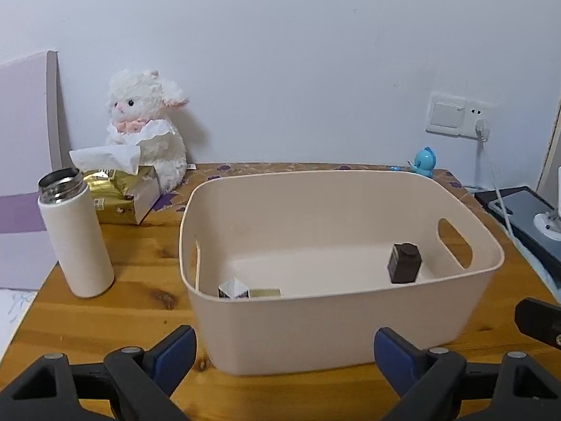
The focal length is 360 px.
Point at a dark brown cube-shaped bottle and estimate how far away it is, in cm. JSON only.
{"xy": [403, 265], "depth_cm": 41.0}
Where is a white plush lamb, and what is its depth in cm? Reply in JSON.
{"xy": [141, 100], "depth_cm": 52.9}
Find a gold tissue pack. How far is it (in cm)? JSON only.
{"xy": [123, 197], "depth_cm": 50.4}
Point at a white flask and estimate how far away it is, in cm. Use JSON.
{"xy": [65, 203], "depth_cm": 31.5}
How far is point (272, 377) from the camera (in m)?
0.318
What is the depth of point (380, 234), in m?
0.466
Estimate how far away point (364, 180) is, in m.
0.425
